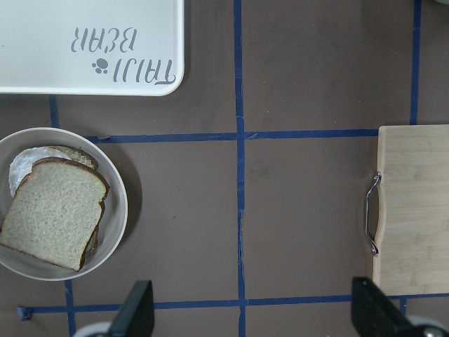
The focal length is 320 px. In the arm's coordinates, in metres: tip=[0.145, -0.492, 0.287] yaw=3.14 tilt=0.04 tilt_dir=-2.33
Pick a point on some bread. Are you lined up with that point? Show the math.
Bread: pixel (55, 212)
Going straight down, the gripper lands at: (230, 197)
Offset right in the picture ≈ -0.220 m
Offset up in the picture ≈ -0.008 m
Picture right, in the arm's axes = (cos(yaw), sin(yaw)) = (cos(3.14), sin(3.14)) = (-1.000, 0.002)
Picture up, in the arm's axes = (-sin(yaw), cos(yaw)) = (-0.002, -1.000)
Move = offset right × picture right + offset up × picture up = -0.220 × (-1.000, 0.002) + (-0.008) × (-0.002, -1.000) = (0.220, 0.008) m
New position = tip + move = (0.145, -0.492) + (0.220, 0.008) = (0.365, -0.484) m
Distance to move = √(0.220² + 0.008²) = 0.220 m
Lined up (within 0.02 m)? 0.220 ≥ 0.02, so no
